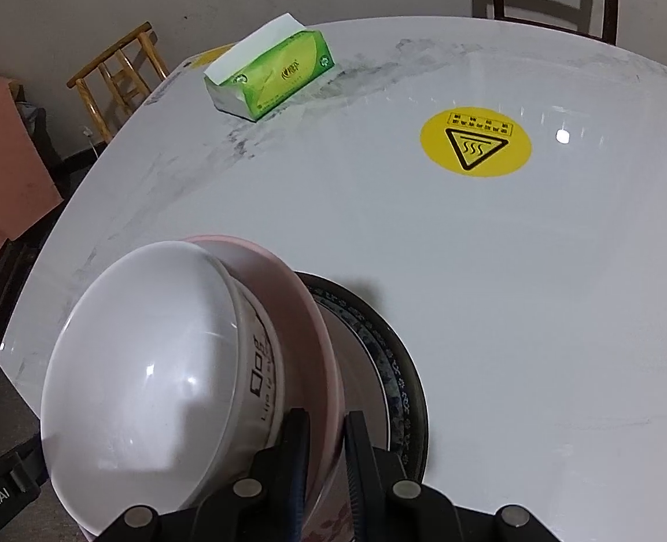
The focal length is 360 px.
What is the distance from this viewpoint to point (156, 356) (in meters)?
0.153

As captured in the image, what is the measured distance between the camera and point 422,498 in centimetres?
6.5

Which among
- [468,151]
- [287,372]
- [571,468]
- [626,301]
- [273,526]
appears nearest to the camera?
[273,526]

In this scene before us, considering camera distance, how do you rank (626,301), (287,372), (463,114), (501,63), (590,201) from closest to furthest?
(287,372) → (626,301) → (590,201) → (463,114) → (501,63)

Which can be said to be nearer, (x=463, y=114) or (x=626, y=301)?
(x=626, y=301)

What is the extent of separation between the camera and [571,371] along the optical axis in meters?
0.170

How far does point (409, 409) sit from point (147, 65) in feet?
5.101

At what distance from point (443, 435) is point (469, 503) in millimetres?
43

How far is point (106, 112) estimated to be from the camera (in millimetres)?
1386

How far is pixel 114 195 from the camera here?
1.381 feet

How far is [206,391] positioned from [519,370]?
17.0cm

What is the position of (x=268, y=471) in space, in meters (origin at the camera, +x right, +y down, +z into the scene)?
(-0.016, 0.050, 0.078)

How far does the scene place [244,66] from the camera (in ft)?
1.146

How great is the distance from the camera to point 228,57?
13.62 inches

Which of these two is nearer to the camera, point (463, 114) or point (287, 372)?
point (287, 372)

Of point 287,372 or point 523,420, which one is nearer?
point 287,372

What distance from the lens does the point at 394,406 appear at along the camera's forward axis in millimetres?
167

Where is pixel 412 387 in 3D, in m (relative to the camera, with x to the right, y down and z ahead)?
(0.040, 0.058, 0.169)

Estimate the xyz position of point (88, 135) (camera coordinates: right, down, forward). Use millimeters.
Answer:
(-1504, -925, 1735)

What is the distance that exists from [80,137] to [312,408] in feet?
8.199

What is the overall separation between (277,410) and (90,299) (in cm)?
10.8

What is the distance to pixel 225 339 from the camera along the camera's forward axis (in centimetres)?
14.6
